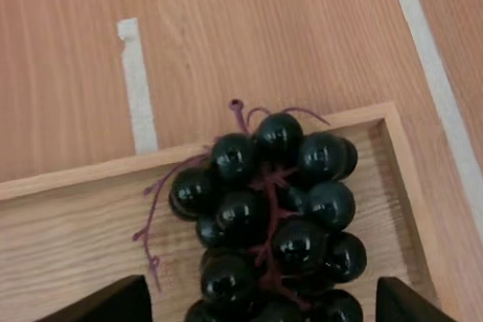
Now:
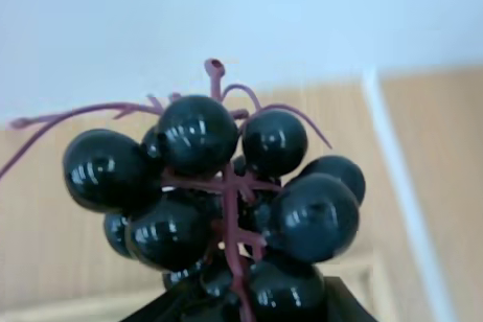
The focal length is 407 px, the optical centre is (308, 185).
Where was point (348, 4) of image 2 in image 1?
out of view
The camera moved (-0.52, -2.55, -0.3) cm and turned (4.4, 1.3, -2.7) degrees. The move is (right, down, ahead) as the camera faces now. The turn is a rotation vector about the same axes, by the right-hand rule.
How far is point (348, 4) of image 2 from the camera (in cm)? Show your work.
Same point in image 1: out of view, so can't triangulate
Estimated depth ≈ 26.0 cm
